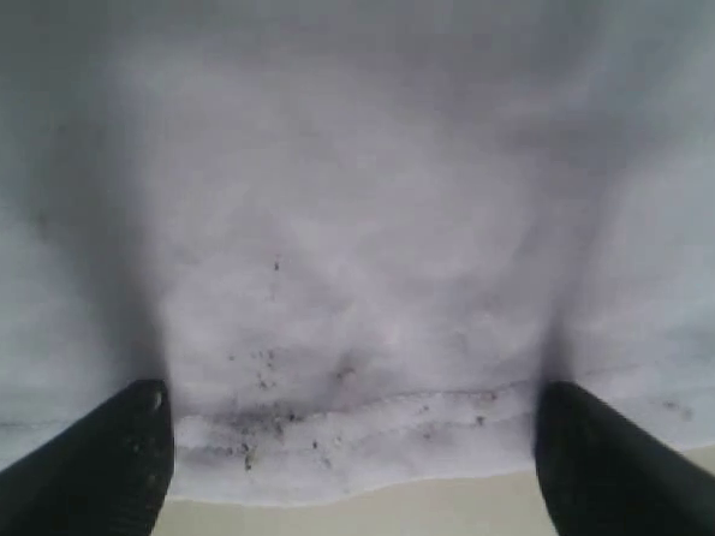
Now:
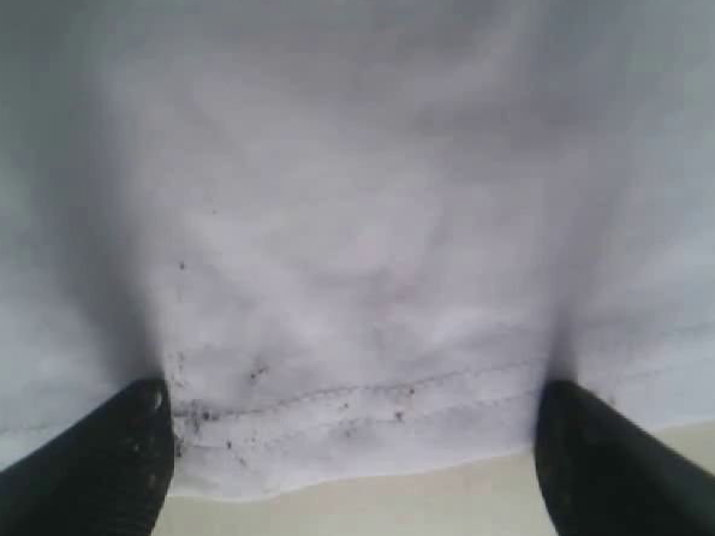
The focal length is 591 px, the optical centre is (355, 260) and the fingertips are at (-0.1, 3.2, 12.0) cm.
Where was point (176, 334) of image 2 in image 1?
[266, 333]
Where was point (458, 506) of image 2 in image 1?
[527, 510]
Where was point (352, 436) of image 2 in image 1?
[431, 439]
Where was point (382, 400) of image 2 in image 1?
[464, 405]
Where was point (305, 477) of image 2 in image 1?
[385, 478]
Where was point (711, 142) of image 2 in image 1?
out of view
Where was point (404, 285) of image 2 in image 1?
[490, 293]
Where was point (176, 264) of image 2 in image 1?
[270, 264]
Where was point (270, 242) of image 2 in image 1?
[364, 245]
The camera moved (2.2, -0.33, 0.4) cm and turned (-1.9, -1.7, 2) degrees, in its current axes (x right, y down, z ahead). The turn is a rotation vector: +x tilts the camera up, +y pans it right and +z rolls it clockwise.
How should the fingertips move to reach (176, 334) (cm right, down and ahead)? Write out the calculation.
Same point in image 1: (266, 333)
Lens distortion: small
Without the rotation = (266, 333) rotated by (1.9, 1.7, -2) degrees = (286, 316)
Shift in x = 286 − 176 = 110 px
Pixels from centre = 286 − 355 = -69 px
Depth = (focal length × move right − pixels from centre × move ahead) / shift = (591 × 2.2 − (-69) × 0.4) / 110 = (1300.2 − (-27.6)) / 110 = 1327.8 / 110 = 12.1 cm
Right of the camera = (x − centre x) × depth / focal length = (176 − 355) × 12.1 / 591 = -3.7 cm
Down from the camera = (y − centre y) × depth / focal length = (334 − 260) × 12.1 / 591 = 1.5 cm
Offset = (right, down, depth) − fingertips = (-3.7, 1.5, 12.1) − (-0.1, 3.2, 12.0) = (-3.6, -1.7, 0.1) cm
Is that point where the fingertips would close? maybe
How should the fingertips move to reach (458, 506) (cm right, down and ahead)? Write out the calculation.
Same point in image 1: (527, 510)
Lens distortion: small
Without the rotation = (527, 510) rotated by (1.9, 1.7, -2) degrees = (552, 483)
Shift in x = 552 − 458 = 94 px
Pixels from centre = 552 − 355 = 197 px
Depth = (focal length × move right − pixels from centre × move ahead) / shift = (591 × 2.2 − 197 × 0.4) / 94 = (1300.2 − 78.8) / 94 = 1221.4 / 94 = 13.0 cm
Right of the camera = (x − centre x) × depth / focal length = (458 − 355) × 13.0 / 591 = 2.3 cm
Down from the camera = (y − centre y) × depth / focal length = (506 − 260) × 13.0 / 591 = 5.4 cm
Offset = (right, down, depth) − fingertips = (2.3, 5.4, 13.0) − (-0.1, 3.2, 12.0) = (2.4, 2.2, 1.0) cm
Is that point where the fingertips would close? no
